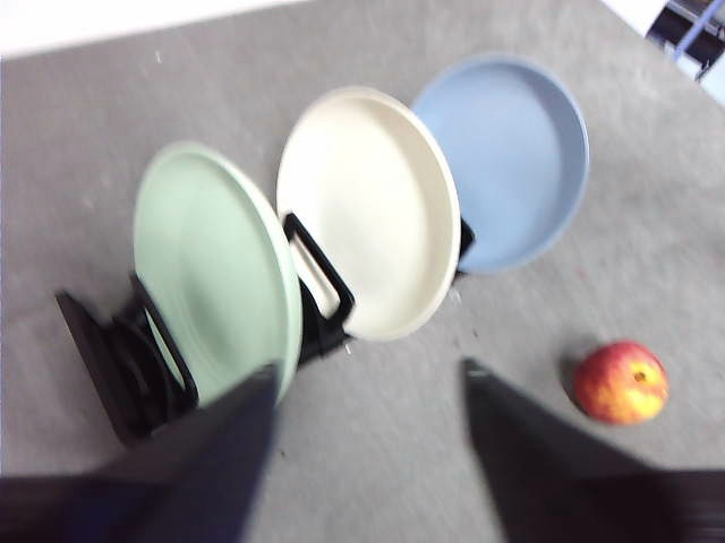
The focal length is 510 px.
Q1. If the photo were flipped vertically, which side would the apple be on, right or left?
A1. right

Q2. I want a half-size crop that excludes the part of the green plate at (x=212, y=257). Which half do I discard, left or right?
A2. left

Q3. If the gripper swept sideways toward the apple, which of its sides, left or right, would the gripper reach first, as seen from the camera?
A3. left

